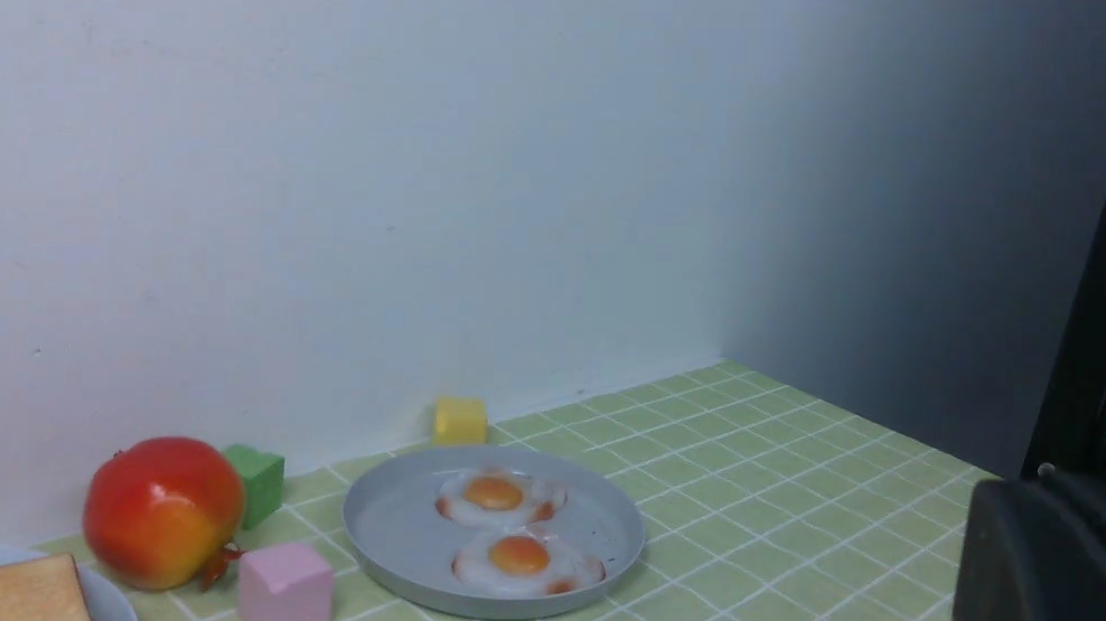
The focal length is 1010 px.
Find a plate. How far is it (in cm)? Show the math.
Position in the image: (405, 538)
Edge pixels: (347, 532), (645, 532)
Span in pixels = 645 - 347 = 298 px
Real span ≈ 19.3 cm
Depth = focal length * real span / span in pixels = 1010 * 19.3 / 298 = 65.4 cm
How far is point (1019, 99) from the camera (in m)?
1.382
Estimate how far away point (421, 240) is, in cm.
71.6
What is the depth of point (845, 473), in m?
0.881
